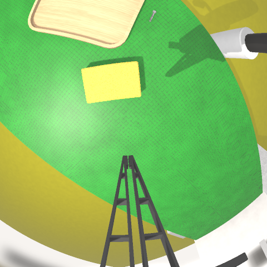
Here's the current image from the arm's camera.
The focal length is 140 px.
Question: Which of the sponge at pixel (112, 81) and the surface at (107, 108) is at the front, depth-wise?
Answer: The sponge at pixel (112, 81).

Question: how far is the bolt at pixel (152, 15) from the surface at (253, 223) in real life
Answer: Roughly 108.1 centimetres.

Question: Report the depth value at the bolt at pixel (152, 15).
Answer: Roughly 22.7 centimetres.

Question: Give an estimate of the distance between the surface at (168, 191) and the sponge at pixel (112, 81).
Answer: Roughly 38.3 centimetres.

Question: In the actual world, the surface at (266, 72) is how far from the surface at (107, 108)?
Answer: Roughly 210.2 centimetres.

Question: Kindly provide the distance between the surface at (130, 203) and the surface at (49, 185).
Answer: Roughly 161.0 centimetres.

Question: What's the depth of the surface at (168, 191) in this frame?
Answer: Roughly 45.2 centimetres.

Question: Tell me if the surface at (188, 54) is nearer to the camera than 20 centimetres.
Answer: No.

